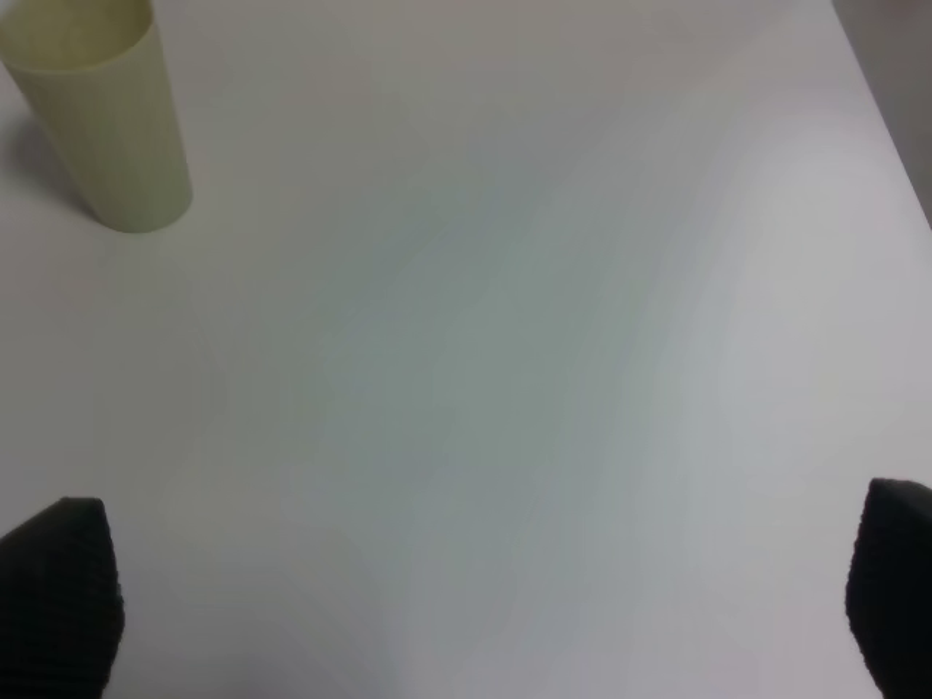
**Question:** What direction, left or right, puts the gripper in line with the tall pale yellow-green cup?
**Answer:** left

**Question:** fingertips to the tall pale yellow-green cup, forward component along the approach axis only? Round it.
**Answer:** 31 cm

